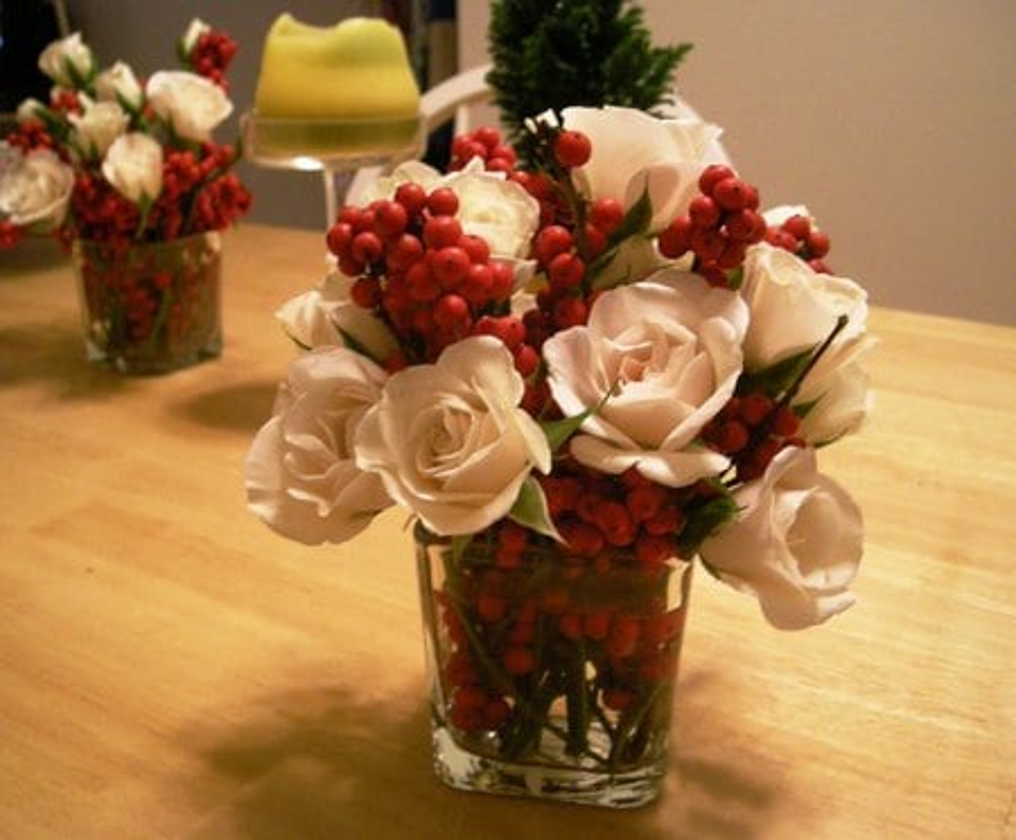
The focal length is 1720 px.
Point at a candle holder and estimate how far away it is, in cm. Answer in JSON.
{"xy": [330, 147], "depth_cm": 99.2}
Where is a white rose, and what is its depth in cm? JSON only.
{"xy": [651, 375], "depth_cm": 50.9}
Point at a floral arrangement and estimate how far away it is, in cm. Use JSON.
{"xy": [576, 412], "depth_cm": 50.3}
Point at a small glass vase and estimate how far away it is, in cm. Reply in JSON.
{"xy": [552, 669], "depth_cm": 55.9}
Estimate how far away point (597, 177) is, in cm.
53.9
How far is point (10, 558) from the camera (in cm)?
74.9
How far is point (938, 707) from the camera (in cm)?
63.5
